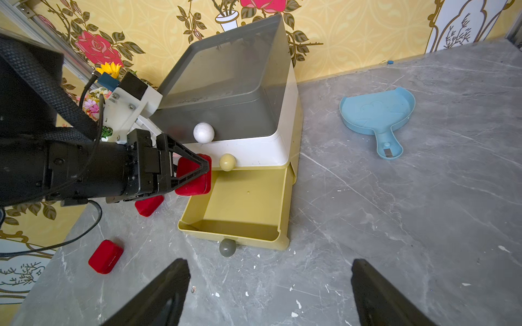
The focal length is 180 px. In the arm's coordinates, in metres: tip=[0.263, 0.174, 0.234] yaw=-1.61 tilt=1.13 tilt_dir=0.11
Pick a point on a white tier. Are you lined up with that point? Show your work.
White tier: pixel (254, 149)
Going straight down, the gripper lands at: (315, 297)
Offset right in the image ≈ -0.055 m
Offset up in the image ≈ 0.178 m
Image right, in the arm's axes = (cos(yaw), sin(yaw)) = (cos(-1.61), sin(-1.61)) = (-0.039, -0.999)
Image up, in the arm's axes = (-sin(yaw), cos(yaw)) = (0.999, -0.039)
Move = offset right × image right + offset up × image up = -0.055 × (-0.039, -0.999) + 0.178 × (0.999, -0.039) = (0.180, 0.048) m
New position = tip + move = (0.263, 0.174) + (0.180, 0.048) = (0.443, 0.222) m
Distance to move = √(0.180² + 0.048²) = 0.186 m
Lined up (within 0.02 m)? 0.186 ≥ 0.02, so no
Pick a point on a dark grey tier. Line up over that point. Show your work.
Dark grey tier: pixel (234, 84)
Going straight down, the gripper lands at: (315, 297)
Offset right in the image ≈ -0.051 m
Offset up in the image ≈ 0.212 m
Image right, in the arm's axes = (cos(yaw), sin(yaw)) = (cos(-1.61), sin(-1.61)) = (-0.039, -0.999)
Image up, in the arm's axes = (-sin(yaw), cos(yaw)) = (0.999, -0.039)
Move = offset right × image right + offset up × image up = -0.051 × (-0.039, -0.999) + 0.212 × (0.999, -0.039) = (0.214, 0.043) m
New position = tip + move = (0.263, 0.174) + (0.214, 0.043) = (0.477, 0.217) m
Distance to move = √(0.214² + 0.043²) = 0.218 m
Lined up before moving (within 0.02 m)? 0.218 ≥ 0.02, so no
